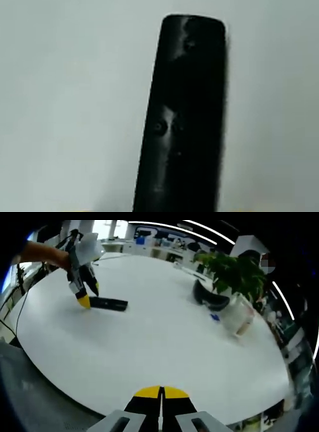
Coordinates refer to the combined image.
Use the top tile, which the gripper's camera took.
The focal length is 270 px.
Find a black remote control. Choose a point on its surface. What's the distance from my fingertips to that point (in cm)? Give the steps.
Where the fingertips would meet: at (160, 184), depth ≈ 12.4 cm
Black remote control: at (181, 151), depth ≈ 12.8 cm
Ahead = object depth - fingertip depth = 12.8 - 12.4 = 0.4 cm
Right of the fingertips ≈ 1.0 cm
Down from the fingertips ≈ -1.6 cm
Straight-line distance = √(ahead² + right² + down²) = √(0.4² + 1.0² + (-1.6)²) = 1.9 cm
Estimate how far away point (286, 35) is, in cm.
16.9
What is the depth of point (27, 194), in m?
0.130
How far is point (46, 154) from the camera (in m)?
0.140
